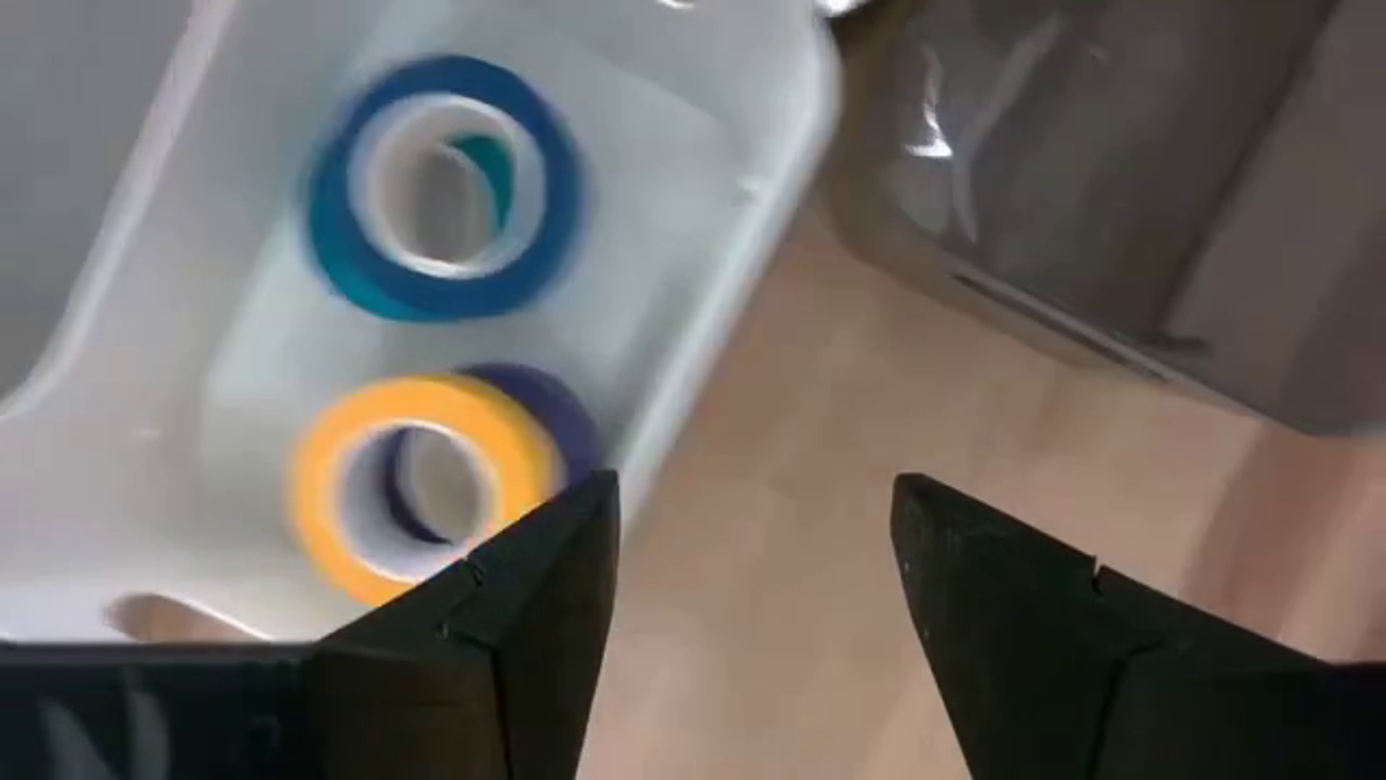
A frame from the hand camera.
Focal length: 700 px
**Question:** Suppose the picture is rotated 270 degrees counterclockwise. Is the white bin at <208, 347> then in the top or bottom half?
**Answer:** Top.

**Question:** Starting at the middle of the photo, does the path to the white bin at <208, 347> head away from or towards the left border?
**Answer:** Towards.

